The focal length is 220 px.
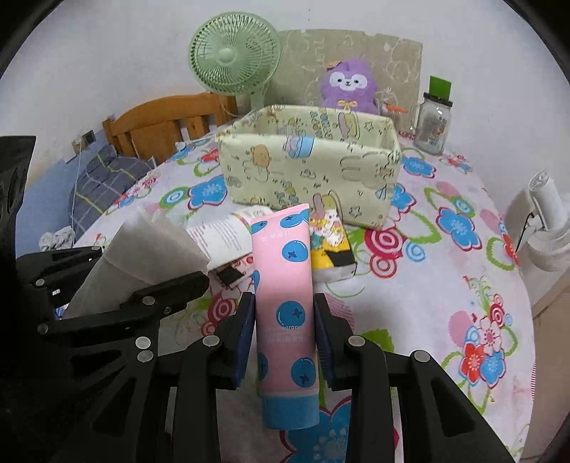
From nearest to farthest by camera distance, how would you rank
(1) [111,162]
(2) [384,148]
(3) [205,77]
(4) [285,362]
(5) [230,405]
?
(4) [285,362] < (5) [230,405] < (2) [384,148] < (3) [205,77] < (1) [111,162]

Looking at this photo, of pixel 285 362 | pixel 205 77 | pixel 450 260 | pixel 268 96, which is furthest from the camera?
pixel 268 96

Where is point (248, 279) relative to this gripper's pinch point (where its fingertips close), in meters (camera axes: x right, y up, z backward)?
(-0.035, 0.003, -0.076)

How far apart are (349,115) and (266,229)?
0.251 meters

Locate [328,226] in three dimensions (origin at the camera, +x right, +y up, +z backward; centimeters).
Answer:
(4.5, 1.8, -21.5)

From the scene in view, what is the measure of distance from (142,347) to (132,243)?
0.050 meters

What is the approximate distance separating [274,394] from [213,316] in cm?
11.2

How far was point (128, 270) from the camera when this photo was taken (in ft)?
0.303

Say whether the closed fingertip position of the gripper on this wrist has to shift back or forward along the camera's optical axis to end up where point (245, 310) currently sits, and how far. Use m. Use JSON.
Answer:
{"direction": "back", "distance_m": 0.029}

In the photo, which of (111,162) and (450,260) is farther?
(111,162)

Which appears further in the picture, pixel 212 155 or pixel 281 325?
pixel 212 155

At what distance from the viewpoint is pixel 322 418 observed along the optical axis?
0.389 feet

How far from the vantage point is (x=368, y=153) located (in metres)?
0.174

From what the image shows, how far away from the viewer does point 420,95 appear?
15.82 inches

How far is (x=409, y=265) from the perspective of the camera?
203mm

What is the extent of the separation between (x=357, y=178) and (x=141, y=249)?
0.617 ft

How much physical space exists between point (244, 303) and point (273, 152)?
15.3 centimetres

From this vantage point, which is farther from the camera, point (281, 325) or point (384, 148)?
point (384, 148)

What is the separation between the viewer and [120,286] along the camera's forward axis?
0.090m

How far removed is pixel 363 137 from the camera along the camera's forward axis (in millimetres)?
290

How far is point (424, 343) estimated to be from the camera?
0.146 metres

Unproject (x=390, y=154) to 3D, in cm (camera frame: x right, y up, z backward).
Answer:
(9.6, 8.0, -16.8)

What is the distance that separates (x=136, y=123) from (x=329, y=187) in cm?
109.0

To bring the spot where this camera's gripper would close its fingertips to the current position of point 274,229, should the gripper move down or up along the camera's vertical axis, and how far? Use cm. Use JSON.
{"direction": "up", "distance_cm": 4.6}

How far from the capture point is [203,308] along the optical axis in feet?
0.612

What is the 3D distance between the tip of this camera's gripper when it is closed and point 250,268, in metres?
0.092

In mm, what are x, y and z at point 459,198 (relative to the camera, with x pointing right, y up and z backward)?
(300, 78, -279)
